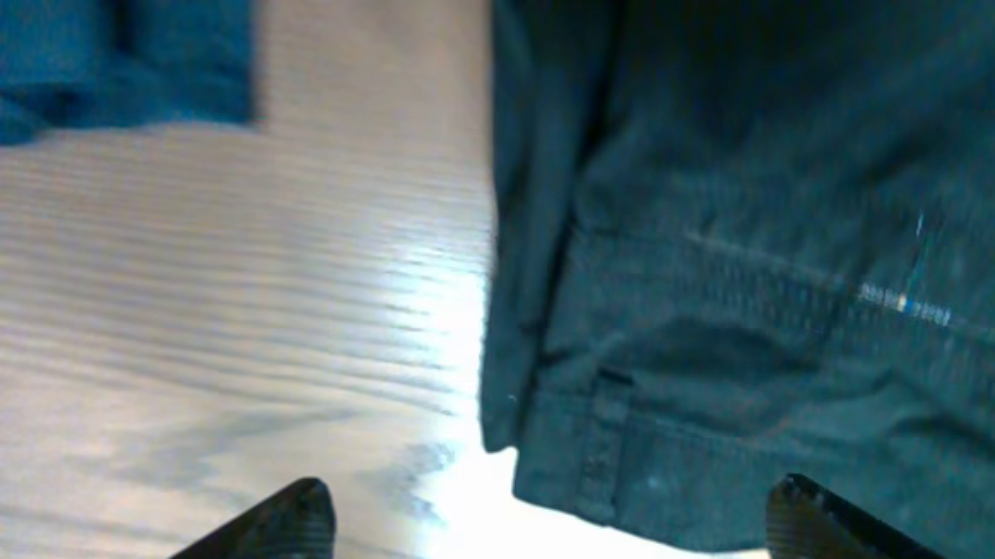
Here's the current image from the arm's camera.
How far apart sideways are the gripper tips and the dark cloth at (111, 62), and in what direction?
121 mm to the left.
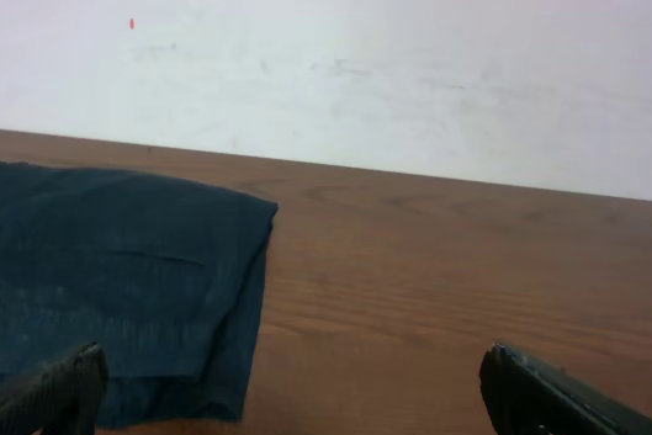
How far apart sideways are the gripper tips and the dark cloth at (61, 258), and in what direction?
175 mm to the left.
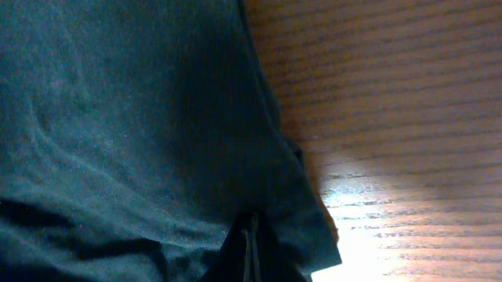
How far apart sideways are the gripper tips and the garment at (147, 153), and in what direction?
38 mm to the left.
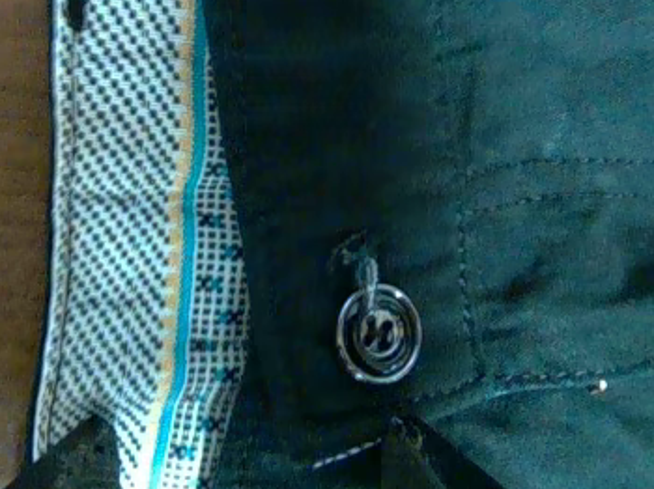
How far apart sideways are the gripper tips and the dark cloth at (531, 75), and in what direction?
54 mm to the right.
